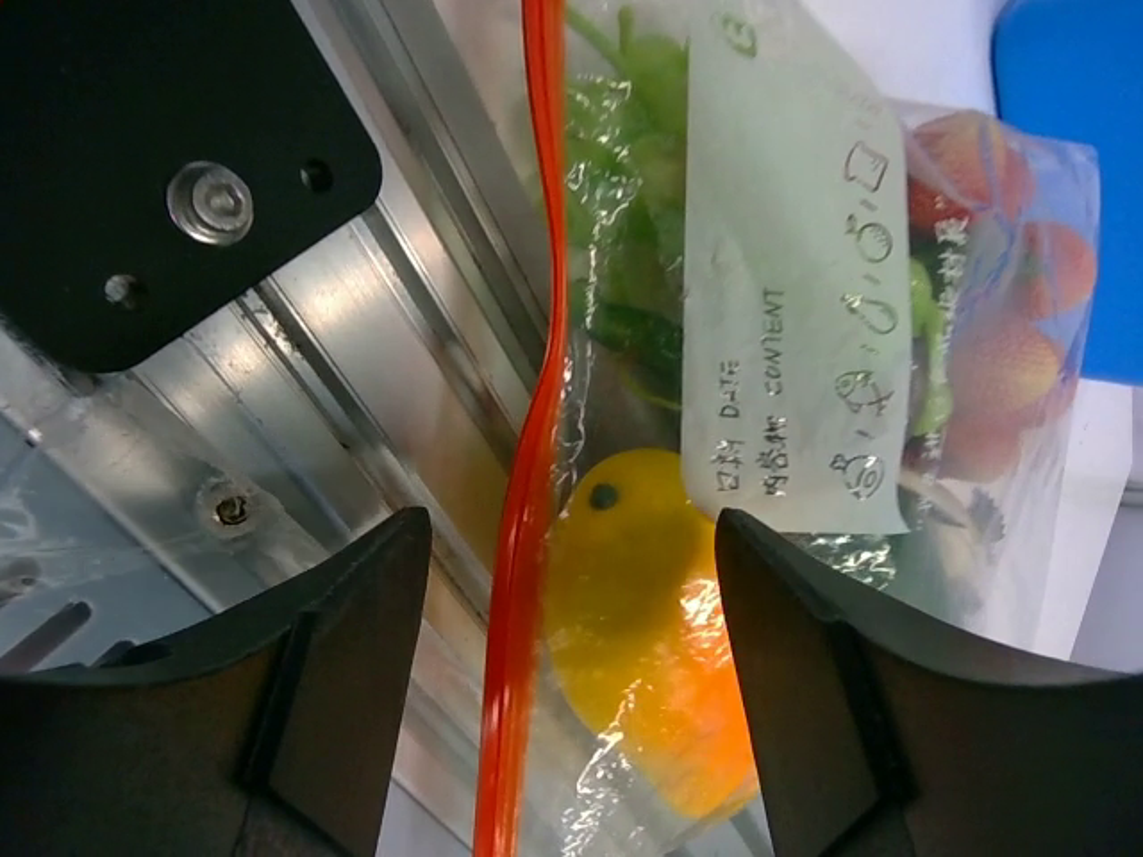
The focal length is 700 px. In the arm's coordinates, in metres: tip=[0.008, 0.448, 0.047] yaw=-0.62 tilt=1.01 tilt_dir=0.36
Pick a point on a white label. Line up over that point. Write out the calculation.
White label: at (786, 340)
Spot straight below the gripper: (534, 518)
Error right in the image: about 0.042 m
Error up in the image: about 0.040 m
Image right, in the arm's axes = (cos(yaw), sin(yaw)) = (cos(-0.62), sin(-0.62)) = (0.814, -0.581)
Image up, in the arm's axes = (-sin(yaw), cos(yaw)) = (0.581, 0.814)
Move = error right * image right + error up * image up = 0.042 * (0.814, -0.581) + 0.040 * (0.581, 0.814) = (0.057, 0.008) m
Target = tip + move = (0.008, 0.448) + (0.057, 0.008) = (0.065, 0.456) m
Length of the move = sqrt(0.057^2 + 0.008^2) = 0.058 m
Already lined up (within 0.02 m)? 0.058 >= 0.02, so no
